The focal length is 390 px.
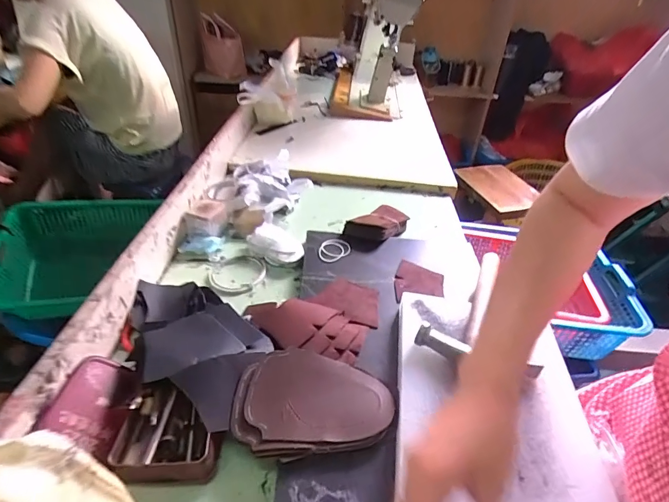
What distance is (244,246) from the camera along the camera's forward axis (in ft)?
2.280

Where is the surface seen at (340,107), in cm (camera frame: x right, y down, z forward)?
(1.9, -45.3, 124.8)

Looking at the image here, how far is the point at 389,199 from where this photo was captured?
0.899 metres

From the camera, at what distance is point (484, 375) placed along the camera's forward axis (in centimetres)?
31.4

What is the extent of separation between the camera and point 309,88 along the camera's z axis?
136.9 centimetres

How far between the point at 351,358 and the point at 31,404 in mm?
328

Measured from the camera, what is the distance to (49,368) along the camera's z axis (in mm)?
391

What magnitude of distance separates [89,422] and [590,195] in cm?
53.5

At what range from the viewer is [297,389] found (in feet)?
1.435

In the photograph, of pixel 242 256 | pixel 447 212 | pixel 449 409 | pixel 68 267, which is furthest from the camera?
pixel 68 267

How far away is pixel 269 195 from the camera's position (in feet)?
2.562

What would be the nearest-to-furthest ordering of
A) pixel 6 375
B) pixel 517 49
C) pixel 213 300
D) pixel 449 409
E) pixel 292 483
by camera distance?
pixel 449 409, pixel 292 483, pixel 213 300, pixel 6 375, pixel 517 49

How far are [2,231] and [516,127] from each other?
229.1 centimetres

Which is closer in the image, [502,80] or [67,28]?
[67,28]

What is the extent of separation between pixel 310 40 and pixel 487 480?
1.870 meters

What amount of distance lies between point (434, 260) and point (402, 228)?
0.308 meters

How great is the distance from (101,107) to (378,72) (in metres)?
0.839

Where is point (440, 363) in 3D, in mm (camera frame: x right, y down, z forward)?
(123, 130, 458)

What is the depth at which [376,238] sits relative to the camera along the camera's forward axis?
0.689 metres

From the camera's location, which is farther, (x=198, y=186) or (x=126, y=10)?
(x=126, y=10)

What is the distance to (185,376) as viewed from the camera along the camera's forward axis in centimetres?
41.9

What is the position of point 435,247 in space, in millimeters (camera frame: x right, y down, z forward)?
(261, -9, 1019)

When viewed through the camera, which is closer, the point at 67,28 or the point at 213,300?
the point at 213,300
